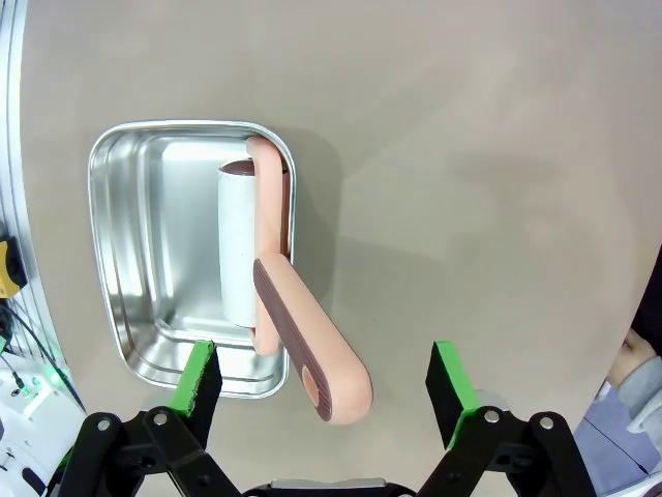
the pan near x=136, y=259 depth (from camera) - 25.1 cm.
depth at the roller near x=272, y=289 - 17.3 cm.
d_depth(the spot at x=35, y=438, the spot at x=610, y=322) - 11.8 cm.
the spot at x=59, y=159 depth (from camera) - 23.6 cm.
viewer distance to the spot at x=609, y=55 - 20.7 cm.
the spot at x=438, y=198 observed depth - 25.4 cm.
